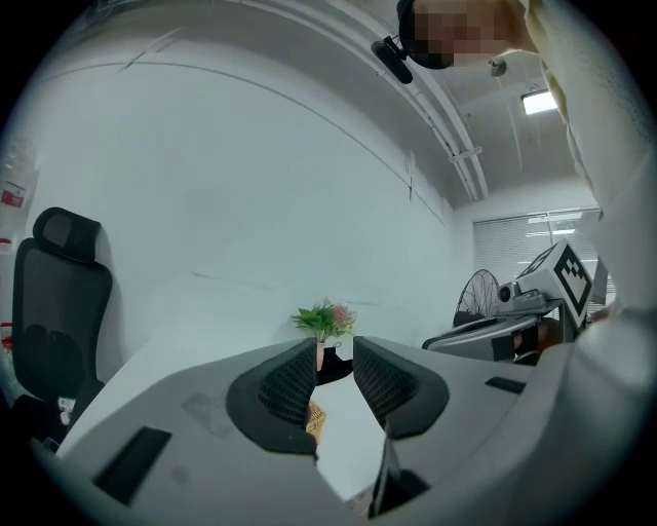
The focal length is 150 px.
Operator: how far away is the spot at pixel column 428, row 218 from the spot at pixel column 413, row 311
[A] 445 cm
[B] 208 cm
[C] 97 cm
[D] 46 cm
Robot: C
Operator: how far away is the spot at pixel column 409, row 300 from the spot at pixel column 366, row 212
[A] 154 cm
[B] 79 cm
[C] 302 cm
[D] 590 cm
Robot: B
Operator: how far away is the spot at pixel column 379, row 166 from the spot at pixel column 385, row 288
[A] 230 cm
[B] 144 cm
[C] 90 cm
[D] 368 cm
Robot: C
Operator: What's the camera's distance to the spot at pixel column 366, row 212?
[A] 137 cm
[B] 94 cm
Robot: B
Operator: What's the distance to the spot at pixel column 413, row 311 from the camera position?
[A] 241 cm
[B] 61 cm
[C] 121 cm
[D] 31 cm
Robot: C
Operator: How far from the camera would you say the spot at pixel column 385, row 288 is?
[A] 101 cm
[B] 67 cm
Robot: A
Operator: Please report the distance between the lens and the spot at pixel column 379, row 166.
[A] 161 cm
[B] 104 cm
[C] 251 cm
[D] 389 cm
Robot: B
